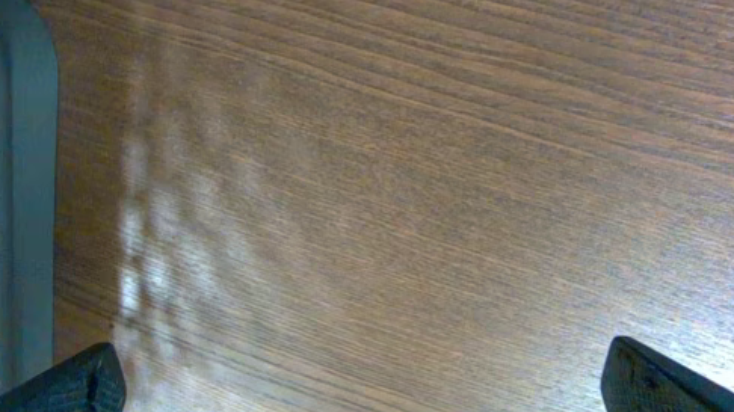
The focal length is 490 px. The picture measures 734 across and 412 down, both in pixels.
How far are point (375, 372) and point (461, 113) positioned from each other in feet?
0.425

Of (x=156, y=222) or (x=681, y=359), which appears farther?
(x=156, y=222)

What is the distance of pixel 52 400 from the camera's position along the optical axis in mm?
74

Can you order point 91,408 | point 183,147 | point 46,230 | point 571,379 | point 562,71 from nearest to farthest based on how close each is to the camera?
point 91,408 → point 562,71 → point 571,379 → point 183,147 → point 46,230

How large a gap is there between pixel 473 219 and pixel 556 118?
0.168 feet

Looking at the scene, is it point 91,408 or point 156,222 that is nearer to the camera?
point 91,408

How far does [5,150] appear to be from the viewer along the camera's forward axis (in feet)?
0.732

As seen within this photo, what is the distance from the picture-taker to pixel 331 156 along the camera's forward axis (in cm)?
21.4

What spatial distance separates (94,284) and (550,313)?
242 mm

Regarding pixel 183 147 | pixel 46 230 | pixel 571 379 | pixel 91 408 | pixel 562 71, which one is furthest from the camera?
pixel 46 230

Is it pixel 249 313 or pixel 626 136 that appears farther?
pixel 249 313

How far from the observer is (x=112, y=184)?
0.253 m

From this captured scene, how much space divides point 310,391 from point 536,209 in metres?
0.147

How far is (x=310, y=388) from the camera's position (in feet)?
0.830

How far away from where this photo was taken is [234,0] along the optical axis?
0.677ft

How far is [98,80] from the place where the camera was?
238 millimetres

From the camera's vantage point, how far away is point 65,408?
7.8cm

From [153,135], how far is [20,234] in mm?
90

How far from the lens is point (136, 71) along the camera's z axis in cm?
23.0

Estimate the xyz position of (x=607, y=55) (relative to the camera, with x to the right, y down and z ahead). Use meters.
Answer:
(0.086, -0.054, 0.172)

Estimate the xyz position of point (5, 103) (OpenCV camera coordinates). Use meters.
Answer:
(-0.162, -0.046, 0.217)

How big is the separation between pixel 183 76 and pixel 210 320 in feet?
0.412

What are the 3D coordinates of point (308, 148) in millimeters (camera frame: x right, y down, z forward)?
(-25, -25, 215)
